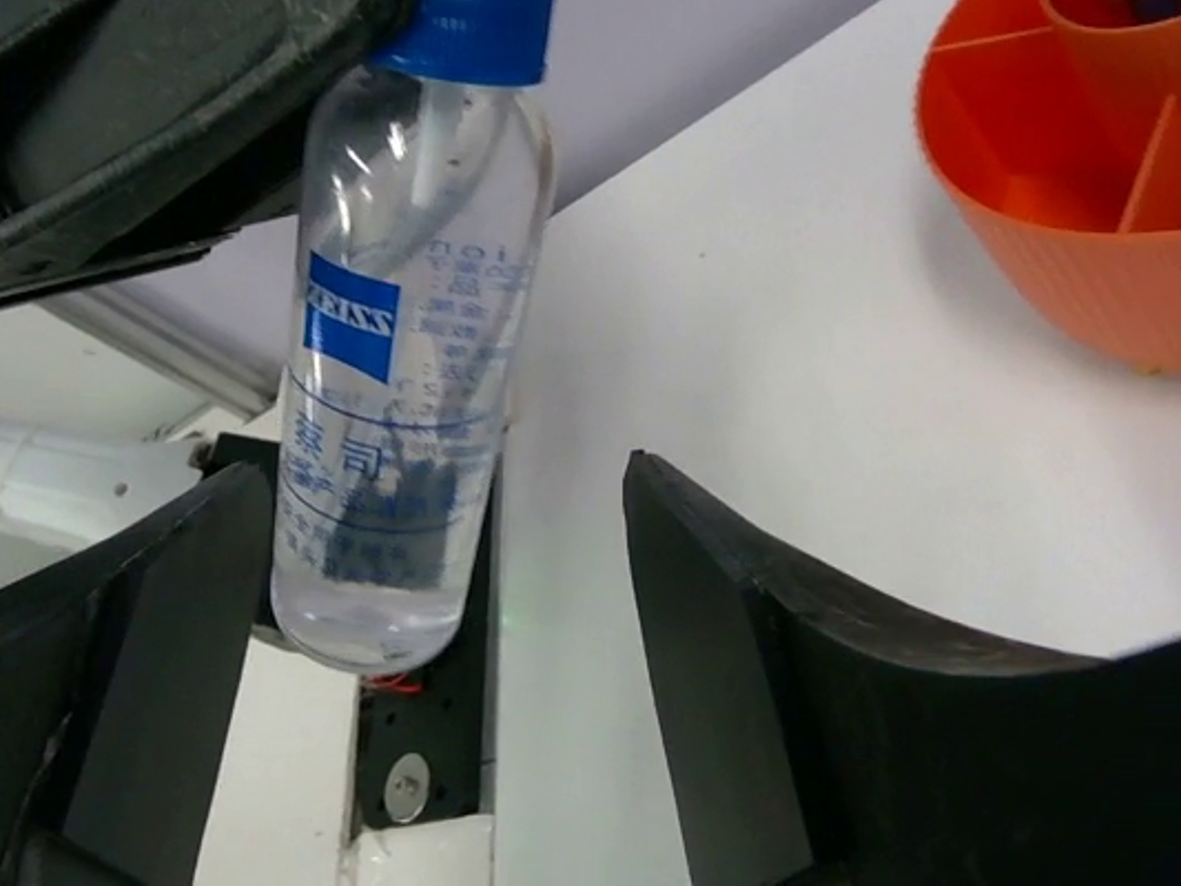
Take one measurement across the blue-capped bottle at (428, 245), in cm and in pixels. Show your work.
Physical span ≈ 3.0 cm
Edges: (299, 234), (535, 255)
Span in the image = √((535 − 299)² + (255 − 234)²) = 237 px
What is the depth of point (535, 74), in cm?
10.2
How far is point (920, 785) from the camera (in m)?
0.053
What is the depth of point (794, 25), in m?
0.491
